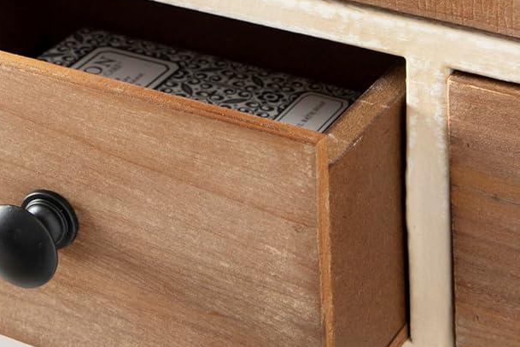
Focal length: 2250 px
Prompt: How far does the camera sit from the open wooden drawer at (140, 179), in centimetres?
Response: 67.8cm

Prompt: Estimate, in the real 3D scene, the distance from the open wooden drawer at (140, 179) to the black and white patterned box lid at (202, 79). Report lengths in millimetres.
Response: 117mm

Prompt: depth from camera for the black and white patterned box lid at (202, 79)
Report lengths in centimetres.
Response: 79.0cm

